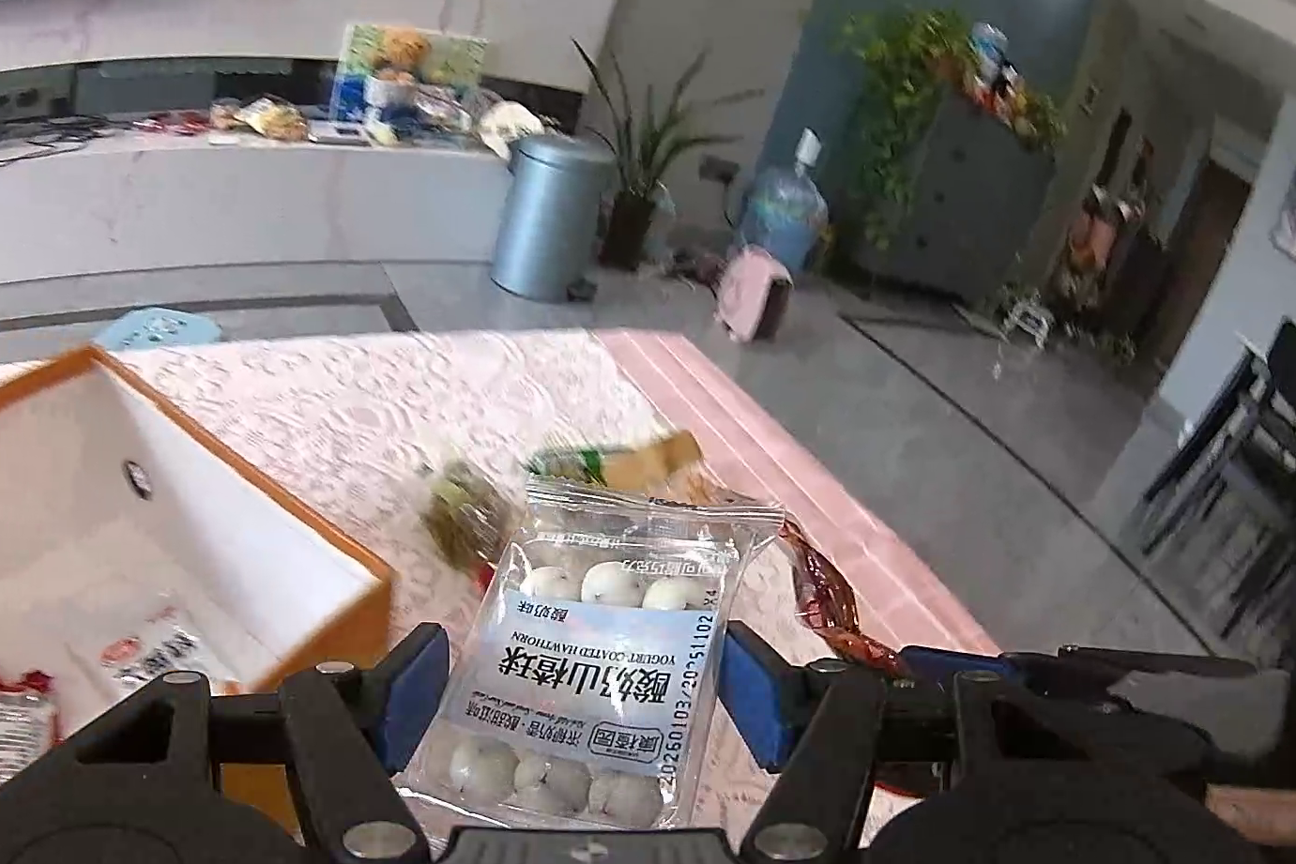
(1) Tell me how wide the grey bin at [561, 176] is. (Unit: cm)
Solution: 23.4 cm.
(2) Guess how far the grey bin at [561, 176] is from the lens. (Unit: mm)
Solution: 1592 mm.
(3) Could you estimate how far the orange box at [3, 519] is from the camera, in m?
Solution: 0.263 m.
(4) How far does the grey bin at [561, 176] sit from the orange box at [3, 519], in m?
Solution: 1.542 m.
